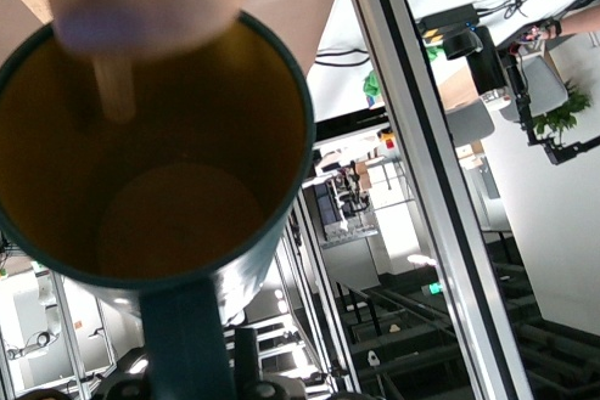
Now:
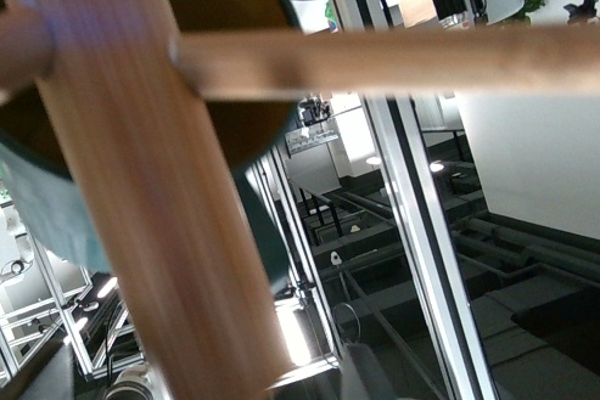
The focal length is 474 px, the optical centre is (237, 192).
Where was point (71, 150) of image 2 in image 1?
moved
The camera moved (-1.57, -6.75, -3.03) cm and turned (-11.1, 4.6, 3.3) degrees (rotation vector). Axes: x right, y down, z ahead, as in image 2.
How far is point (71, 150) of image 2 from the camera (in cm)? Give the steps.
Match in image 1: it moved, so can't triangulate
Estimated depth ≈ 7.4 cm
